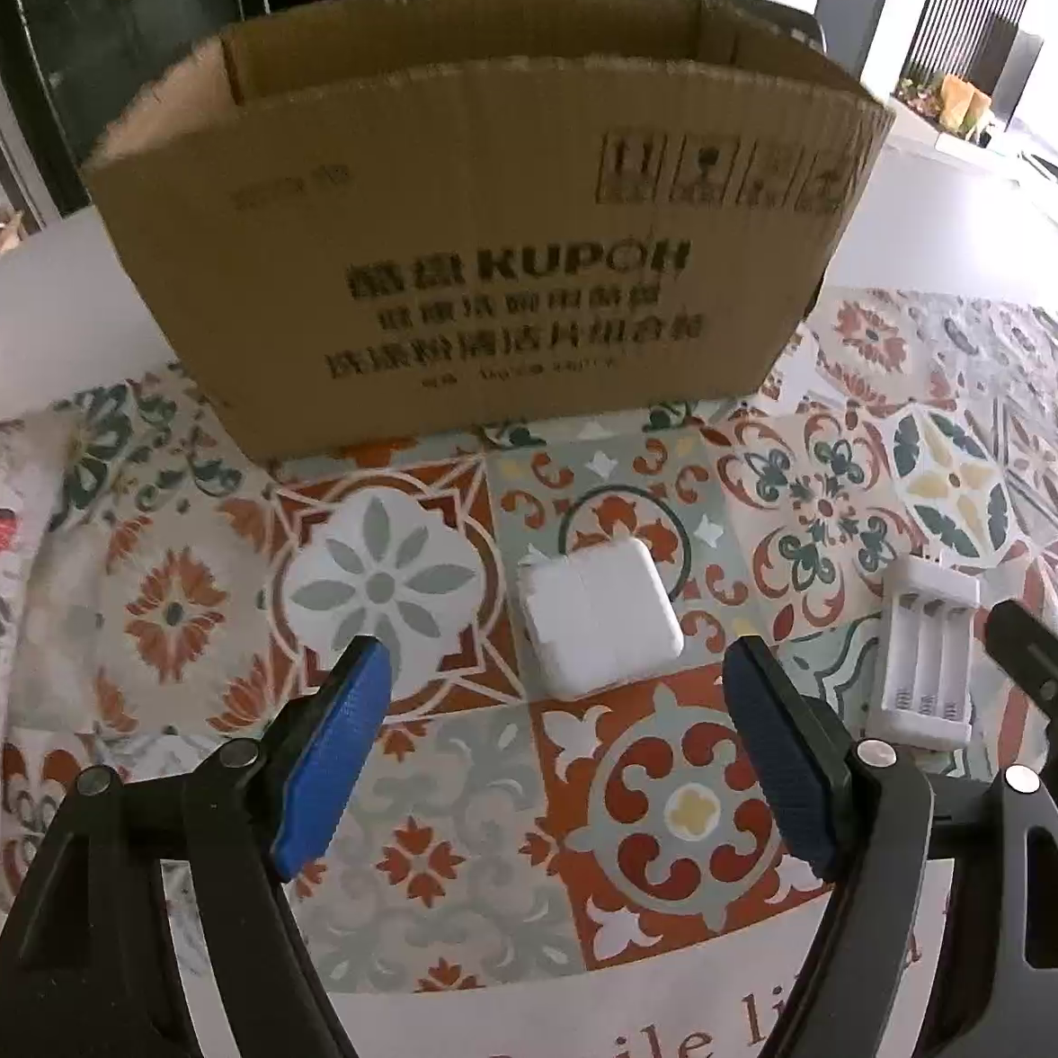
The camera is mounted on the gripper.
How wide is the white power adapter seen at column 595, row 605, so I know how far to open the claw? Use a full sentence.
The estimated width of the white power adapter seen at column 595, row 605 is 44 mm.
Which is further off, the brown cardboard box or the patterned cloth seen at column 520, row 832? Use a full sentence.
In this photo, of the brown cardboard box and the patterned cloth seen at column 520, row 832, the more distant one is the patterned cloth.
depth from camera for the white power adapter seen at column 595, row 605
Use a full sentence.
From the viewpoint of this photo, the white power adapter seen at column 595, row 605 is 167 mm away.
